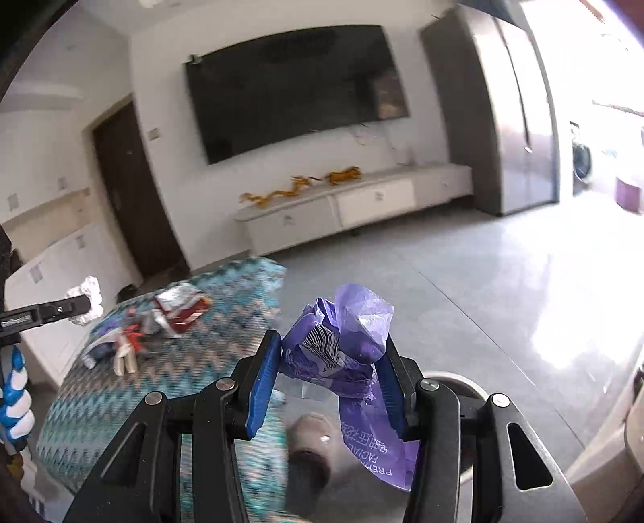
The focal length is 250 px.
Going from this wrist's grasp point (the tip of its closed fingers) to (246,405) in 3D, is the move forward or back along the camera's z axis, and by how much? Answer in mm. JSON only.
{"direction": "back", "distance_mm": 61}

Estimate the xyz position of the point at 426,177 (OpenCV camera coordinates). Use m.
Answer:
(0.720, -0.697, 1.600)

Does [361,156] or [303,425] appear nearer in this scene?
[303,425]

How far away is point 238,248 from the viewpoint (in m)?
1.832

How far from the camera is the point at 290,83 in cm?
132.7

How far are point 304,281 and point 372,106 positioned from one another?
1.369m

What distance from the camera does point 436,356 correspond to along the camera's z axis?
0.752 metres

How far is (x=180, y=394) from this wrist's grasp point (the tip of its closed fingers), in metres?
0.276

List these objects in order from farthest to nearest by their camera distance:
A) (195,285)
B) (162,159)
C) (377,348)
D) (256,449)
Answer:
1. (162,159)
2. (195,285)
3. (256,449)
4. (377,348)

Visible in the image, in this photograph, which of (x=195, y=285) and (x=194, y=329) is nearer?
(x=194, y=329)

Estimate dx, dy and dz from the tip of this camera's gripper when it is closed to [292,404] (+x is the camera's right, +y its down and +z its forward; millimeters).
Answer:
(-114, 389, 598)

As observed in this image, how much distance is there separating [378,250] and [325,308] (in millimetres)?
1458

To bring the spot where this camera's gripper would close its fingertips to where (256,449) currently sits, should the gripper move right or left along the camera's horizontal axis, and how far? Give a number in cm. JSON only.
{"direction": "left", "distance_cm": 7.2}

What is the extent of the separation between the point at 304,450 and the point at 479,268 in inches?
44.71

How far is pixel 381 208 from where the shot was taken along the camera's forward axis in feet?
5.401

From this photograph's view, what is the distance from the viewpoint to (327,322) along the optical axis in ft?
0.356

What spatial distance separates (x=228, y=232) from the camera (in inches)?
69.23

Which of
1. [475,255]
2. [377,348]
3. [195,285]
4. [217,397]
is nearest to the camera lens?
[217,397]

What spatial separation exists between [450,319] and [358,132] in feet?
4.845

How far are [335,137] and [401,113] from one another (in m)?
0.576

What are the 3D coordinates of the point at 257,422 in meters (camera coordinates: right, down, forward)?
(-0.023, 0.049, 0.069)

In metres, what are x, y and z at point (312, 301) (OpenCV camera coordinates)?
(-0.071, 0.135, 1.226)

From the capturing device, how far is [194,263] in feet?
5.992

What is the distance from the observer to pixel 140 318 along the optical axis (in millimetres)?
392

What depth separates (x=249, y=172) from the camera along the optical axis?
158.8cm

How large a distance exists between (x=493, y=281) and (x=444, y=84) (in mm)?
1662

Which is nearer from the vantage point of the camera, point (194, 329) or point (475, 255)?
point (194, 329)
